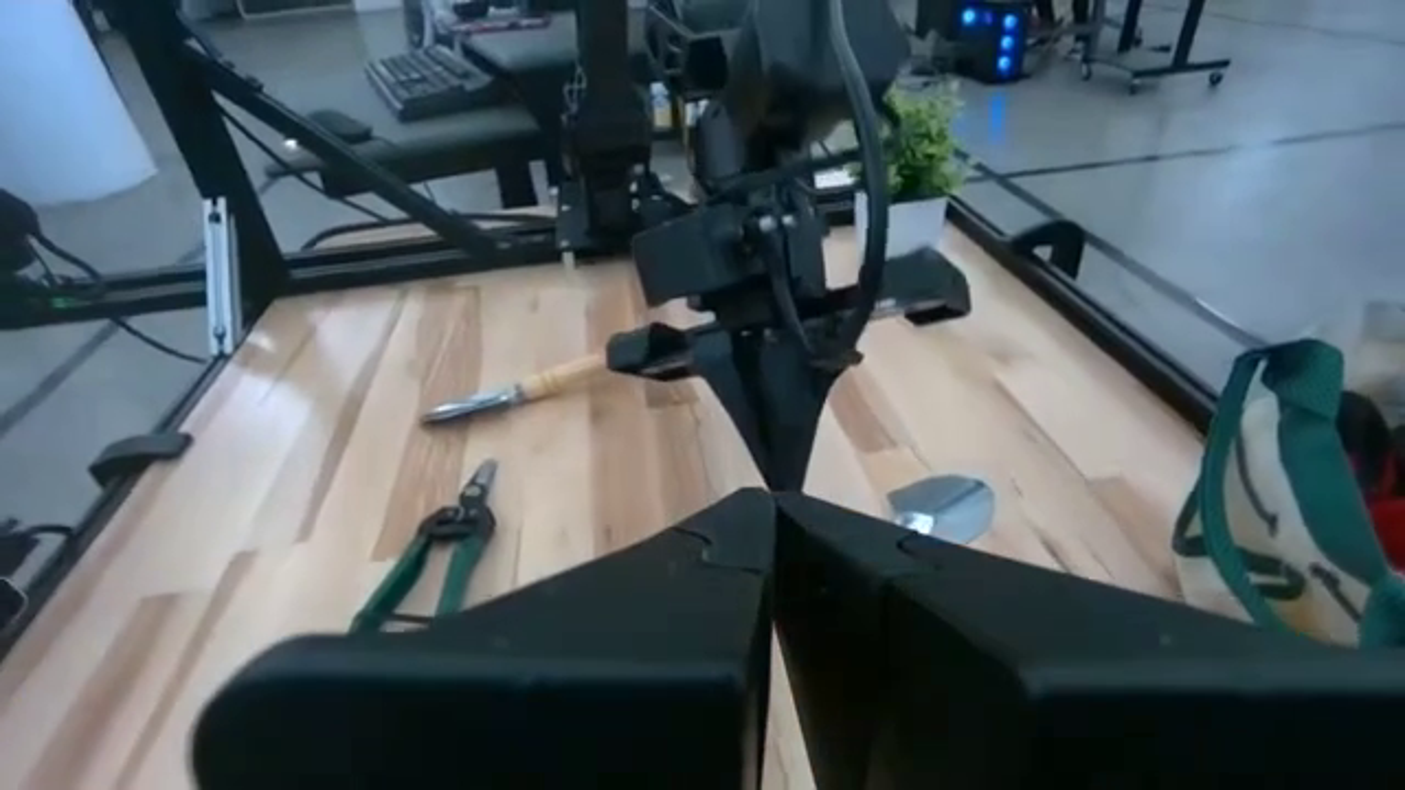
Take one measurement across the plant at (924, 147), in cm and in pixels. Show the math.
True size ≈ 8.8 cm
Opposite edges: (918, 94), (931, 197)
Size in pixels = √((931 − 918)² + (197 − 94)²) = 104 px
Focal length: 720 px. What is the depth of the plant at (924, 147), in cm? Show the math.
Depth = focal length × true size / size in pixels = 720 × 8.8 / 104 = 60.9 cm
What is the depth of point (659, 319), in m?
0.646
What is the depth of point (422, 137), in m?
0.962
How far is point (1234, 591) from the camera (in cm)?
25.4
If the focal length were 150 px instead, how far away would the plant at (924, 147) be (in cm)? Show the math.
Depth = focal length × true size / size in pixels = 150 × 8.8 / 104 = 12.7 cm
